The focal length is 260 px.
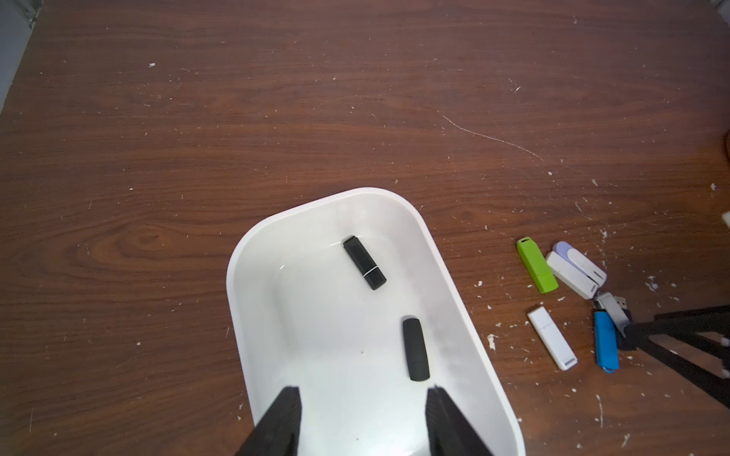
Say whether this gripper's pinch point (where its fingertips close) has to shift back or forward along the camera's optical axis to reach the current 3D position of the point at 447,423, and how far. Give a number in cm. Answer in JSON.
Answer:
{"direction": "back", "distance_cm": 2.4}

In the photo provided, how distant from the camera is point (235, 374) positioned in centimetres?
23.0

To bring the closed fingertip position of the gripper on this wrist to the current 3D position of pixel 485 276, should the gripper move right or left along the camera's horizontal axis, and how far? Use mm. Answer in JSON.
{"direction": "right", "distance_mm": 131}

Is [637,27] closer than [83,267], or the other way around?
[83,267]

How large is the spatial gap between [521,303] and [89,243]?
0.449 meters

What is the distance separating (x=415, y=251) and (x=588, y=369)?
0.689ft

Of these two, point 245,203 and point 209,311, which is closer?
point 209,311

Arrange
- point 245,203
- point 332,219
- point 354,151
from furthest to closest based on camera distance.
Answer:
point 354,151
point 245,203
point 332,219

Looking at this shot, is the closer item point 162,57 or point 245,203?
point 245,203

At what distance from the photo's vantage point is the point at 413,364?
0.771 feet

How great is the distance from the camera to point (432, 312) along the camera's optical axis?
0.239 m

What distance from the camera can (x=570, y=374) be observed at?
0.832ft

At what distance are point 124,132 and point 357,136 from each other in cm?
27.7

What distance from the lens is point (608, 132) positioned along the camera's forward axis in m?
0.361

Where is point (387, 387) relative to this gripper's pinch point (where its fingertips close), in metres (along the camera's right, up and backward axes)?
(0.020, -0.073, -0.138)

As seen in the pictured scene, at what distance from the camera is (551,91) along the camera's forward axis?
0.377m

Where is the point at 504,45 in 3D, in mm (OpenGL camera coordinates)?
(218, 289, -400)

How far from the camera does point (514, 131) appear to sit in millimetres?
347

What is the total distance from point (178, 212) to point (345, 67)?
10.98 inches

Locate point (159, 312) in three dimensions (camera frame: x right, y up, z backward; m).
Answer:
(-0.195, -0.062, -0.243)

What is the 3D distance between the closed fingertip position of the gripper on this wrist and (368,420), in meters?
0.161

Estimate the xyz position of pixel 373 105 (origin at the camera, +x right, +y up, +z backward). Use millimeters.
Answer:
(12, 172, -342)

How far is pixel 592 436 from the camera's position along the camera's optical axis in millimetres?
238

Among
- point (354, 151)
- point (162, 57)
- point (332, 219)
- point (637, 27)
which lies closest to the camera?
point (332, 219)

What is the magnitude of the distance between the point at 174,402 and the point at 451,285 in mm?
253

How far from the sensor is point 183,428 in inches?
8.48

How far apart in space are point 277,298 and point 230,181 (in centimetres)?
14.1
